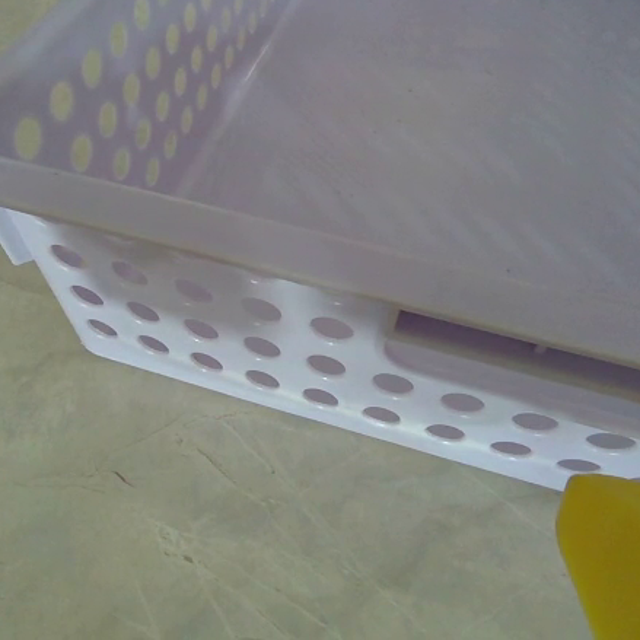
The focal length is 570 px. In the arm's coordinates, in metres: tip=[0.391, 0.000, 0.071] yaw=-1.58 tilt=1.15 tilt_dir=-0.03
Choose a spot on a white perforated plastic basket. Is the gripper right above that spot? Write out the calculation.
White perforated plastic basket: at (475, 137)
Spot straight below the gripper: (264, 588)
Gap right in the picture ≈ 0.087 m
Gap up in the picture ≈ 0.163 m
Picture right, in the arm's axes = (cos(yaw), sin(yaw)) = (cos(-1.58), sin(-1.58)) = (-0.009, -1.000)
Picture up, in the arm's axes = (-sin(yaw), cos(yaw)) = (1.000, -0.009)
Move = gap right × picture right + gap up × picture up = 0.087 × (-0.009, -1.000) + 0.163 × (1.000, -0.009) = (0.162, -0.088) m
Goal = tip + move = (0.391, 0.000) + (0.162, -0.088) = (0.553, -0.088) m
Length of the move = √(0.162² + (-0.088)²) = 0.184 m
Lined up (within 0.02 m)? 0.184 ≥ 0.02, so no
